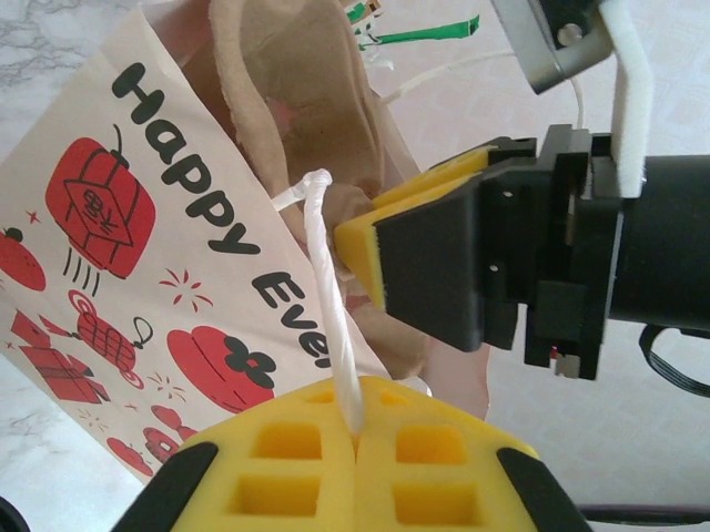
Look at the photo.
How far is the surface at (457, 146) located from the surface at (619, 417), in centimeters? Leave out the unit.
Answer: 42.5
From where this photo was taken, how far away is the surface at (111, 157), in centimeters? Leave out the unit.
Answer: 14.7
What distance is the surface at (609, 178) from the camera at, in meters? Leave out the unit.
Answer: 0.116
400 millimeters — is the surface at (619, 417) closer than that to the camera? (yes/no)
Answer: no
